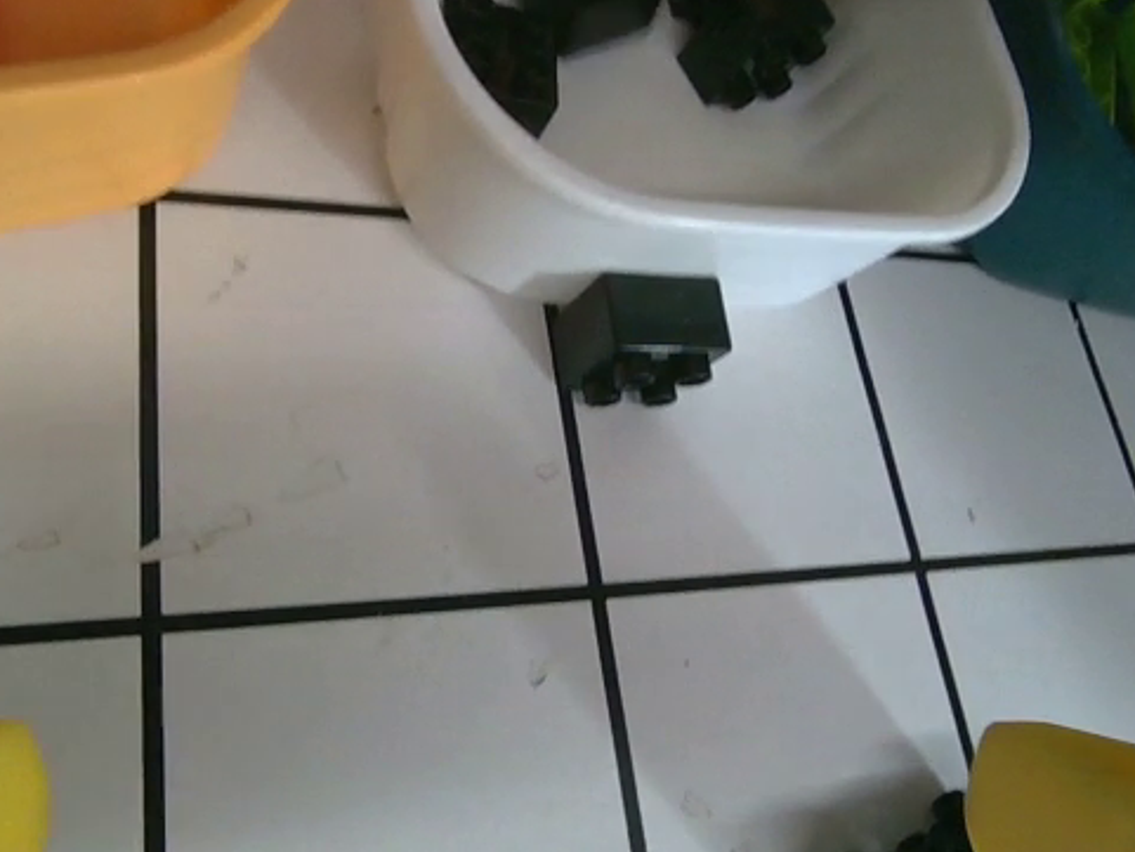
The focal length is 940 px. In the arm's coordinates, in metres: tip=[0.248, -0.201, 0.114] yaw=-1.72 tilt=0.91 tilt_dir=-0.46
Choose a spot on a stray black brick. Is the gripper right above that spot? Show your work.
Stray black brick: at (650, 336)
Spot straight below the gripper: (305, 790)
Error right in the image: about 0.064 m
Error up in the image: about 0.097 m
Image right, in the arm's axes = (cos(yaw), sin(yaw)) = (cos(-1.72), sin(-1.72)) = (-0.149, -0.989)
Image up, in the arm's axes = (-sin(yaw), cos(yaw)) = (0.989, -0.149)
Move = error right * image right + error up * image up = 0.064 * (-0.149, -0.989) + 0.097 * (0.989, -0.149) = (0.086, -0.078) m
New position = tip + move = (0.248, -0.201) + (0.086, -0.078) = (0.334, -0.279) m
Distance to move = sqrt(0.086^2 + (-0.078)^2) = 0.116 m
Lined up (within 0.02 m)? 0.116 >= 0.02, so no
